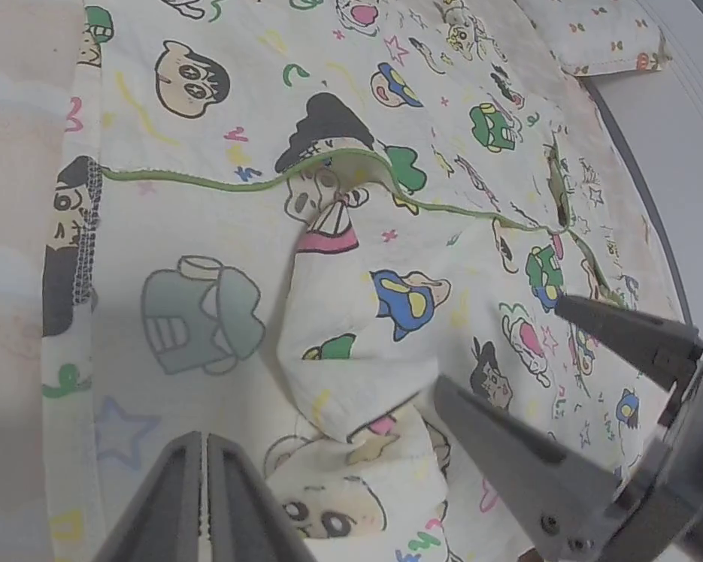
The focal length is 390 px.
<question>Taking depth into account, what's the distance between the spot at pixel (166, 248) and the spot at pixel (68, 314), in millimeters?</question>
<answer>Around 43 mm.</answer>
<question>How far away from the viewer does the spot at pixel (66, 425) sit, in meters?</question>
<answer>Around 0.090 m.</answer>
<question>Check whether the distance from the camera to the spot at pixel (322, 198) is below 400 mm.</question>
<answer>Yep.</answer>
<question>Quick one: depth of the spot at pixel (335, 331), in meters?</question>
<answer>Around 0.151 m.</answer>
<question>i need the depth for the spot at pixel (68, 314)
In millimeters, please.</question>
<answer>Around 99 mm.</answer>
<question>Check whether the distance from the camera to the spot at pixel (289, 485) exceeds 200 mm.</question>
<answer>Nope.</answer>
